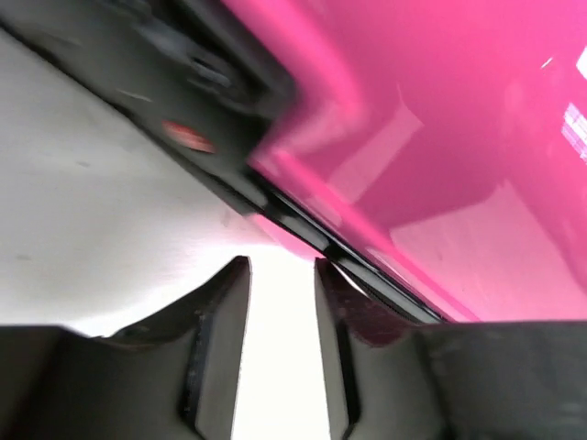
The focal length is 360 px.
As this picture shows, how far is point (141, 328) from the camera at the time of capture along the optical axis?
7.6 cm

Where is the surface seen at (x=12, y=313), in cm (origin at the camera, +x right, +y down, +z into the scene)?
(-14.2, 4.5, 17.8)

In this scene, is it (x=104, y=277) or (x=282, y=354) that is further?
(x=282, y=354)

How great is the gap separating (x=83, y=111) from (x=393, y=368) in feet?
0.72

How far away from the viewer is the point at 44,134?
7.46 inches

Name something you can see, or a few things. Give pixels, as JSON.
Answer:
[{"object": "luggage", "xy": [440, 137]}]

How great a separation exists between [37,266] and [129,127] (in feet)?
0.30

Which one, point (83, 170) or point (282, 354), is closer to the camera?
point (83, 170)

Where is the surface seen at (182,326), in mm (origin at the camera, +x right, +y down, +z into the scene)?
(-25, 22, 78)

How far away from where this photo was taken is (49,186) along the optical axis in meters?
0.19

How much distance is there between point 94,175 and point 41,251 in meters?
0.05

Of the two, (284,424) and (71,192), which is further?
(284,424)

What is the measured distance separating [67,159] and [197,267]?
9.5 centimetres

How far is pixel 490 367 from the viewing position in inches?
1.24

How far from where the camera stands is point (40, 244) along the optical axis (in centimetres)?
18.6

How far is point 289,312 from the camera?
259 mm

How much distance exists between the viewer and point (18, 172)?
0.18 metres

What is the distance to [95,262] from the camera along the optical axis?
19.8cm
